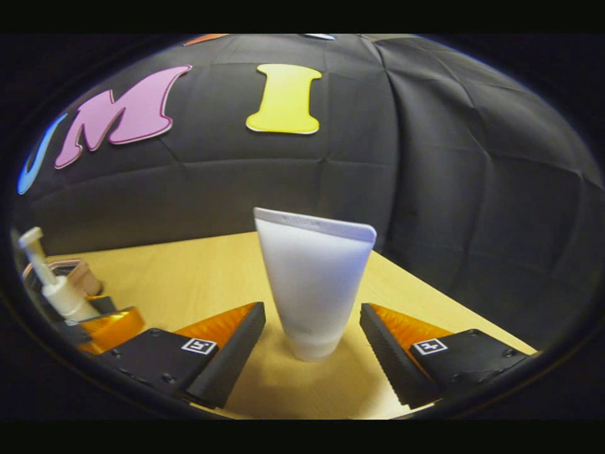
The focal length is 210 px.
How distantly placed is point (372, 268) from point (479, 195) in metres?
0.471

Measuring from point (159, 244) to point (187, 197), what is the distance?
0.531 feet

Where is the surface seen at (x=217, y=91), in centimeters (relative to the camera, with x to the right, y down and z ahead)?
(-19.2, -34.3, 31.6)

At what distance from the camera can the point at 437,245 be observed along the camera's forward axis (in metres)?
0.561

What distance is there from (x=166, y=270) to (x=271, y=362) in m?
0.282

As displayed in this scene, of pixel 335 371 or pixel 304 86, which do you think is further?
pixel 304 86

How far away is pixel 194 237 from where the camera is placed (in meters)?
0.452

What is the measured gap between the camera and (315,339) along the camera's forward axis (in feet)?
0.400

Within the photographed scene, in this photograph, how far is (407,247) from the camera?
0.644 meters

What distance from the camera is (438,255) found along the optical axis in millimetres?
560

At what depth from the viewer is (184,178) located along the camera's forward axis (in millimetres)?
379

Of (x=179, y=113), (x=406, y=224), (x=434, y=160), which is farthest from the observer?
(x=406, y=224)

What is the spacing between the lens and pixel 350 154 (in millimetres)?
521

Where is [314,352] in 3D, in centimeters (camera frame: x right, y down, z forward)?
(0.9, 11.8, 13.5)

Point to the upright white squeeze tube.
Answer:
(312, 284)

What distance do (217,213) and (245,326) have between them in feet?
1.314

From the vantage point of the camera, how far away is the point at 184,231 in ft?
1.429

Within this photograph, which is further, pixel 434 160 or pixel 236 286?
pixel 434 160
